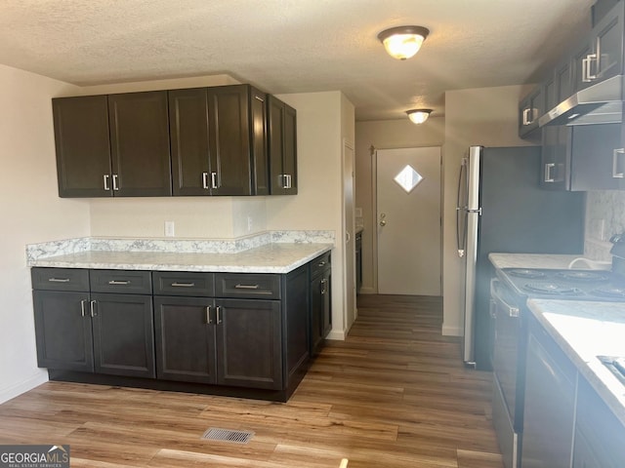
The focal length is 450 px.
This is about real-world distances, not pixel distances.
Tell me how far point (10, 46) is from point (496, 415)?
3584 millimetres

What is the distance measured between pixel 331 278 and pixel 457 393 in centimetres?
155

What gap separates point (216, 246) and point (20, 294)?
141cm

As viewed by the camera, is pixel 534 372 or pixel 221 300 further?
pixel 221 300

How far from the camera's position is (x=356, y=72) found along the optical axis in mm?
3490

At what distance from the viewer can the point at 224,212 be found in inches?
139

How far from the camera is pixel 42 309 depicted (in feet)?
10.9

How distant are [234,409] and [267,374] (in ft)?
0.99

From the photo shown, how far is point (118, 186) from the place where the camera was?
137 inches

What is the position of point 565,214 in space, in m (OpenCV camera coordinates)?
(1.83, -0.14, 3.28)

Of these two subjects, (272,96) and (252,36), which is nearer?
(252,36)

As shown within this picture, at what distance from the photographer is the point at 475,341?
3.54 m

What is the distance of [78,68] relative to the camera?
327 centimetres

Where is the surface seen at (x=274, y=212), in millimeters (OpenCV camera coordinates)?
(-356, -208, 4297)

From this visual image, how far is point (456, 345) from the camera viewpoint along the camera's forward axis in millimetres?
4113

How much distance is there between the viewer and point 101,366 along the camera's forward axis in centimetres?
327

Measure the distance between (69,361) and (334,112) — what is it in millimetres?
2945

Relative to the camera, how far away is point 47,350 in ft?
11.0

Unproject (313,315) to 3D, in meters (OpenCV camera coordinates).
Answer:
(0.01, 0.65, 3.61)

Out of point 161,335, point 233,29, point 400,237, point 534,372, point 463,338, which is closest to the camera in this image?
point 534,372

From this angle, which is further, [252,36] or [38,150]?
[38,150]

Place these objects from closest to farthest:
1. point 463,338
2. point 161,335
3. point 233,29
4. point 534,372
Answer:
1. point 534,372
2. point 233,29
3. point 161,335
4. point 463,338

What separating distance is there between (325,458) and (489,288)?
1.76 metres
